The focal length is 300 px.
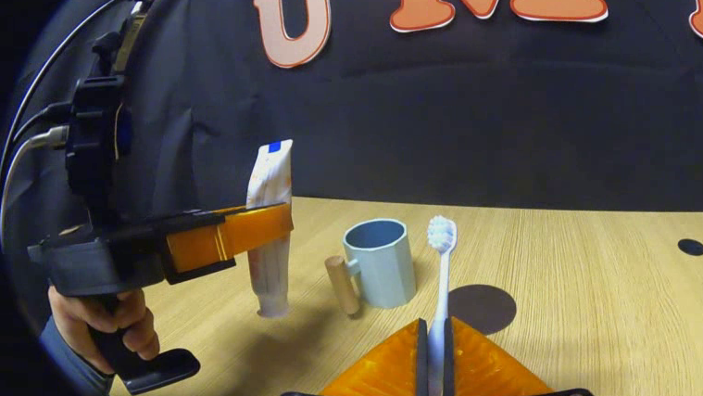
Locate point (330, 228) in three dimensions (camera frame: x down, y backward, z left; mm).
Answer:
(68, -586, 44)

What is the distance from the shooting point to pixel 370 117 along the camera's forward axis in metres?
0.58

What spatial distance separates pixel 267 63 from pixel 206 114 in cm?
32.0

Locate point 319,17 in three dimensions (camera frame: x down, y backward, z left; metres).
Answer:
(-0.433, -0.532, 0.100)

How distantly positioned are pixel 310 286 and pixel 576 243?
393mm

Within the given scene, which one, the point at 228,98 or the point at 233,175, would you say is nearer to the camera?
the point at 228,98

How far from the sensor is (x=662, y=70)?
0.662ft

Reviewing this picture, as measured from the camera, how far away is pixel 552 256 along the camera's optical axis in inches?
12.86

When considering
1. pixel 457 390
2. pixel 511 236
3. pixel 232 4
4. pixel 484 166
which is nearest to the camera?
pixel 457 390

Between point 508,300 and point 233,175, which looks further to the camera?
point 233,175

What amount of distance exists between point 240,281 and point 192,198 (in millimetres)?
659

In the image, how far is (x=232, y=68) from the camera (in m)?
0.75

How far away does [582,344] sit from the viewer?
18.3cm

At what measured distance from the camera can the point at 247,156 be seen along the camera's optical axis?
34.07 inches

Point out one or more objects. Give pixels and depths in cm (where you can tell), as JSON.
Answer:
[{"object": "wooden handle", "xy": [341, 286], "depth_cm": 28.9}, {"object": "light blue cup", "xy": [381, 262], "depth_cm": 29.4}, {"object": "white toothbrush", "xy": [442, 262]}, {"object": "dark round coaster", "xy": [483, 307], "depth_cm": 28.3}, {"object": "wooden table", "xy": [621, 336], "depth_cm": 16.5}]

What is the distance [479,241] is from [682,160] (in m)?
0.39

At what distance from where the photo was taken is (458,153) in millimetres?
507

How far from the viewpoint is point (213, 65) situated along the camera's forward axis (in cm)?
77.6
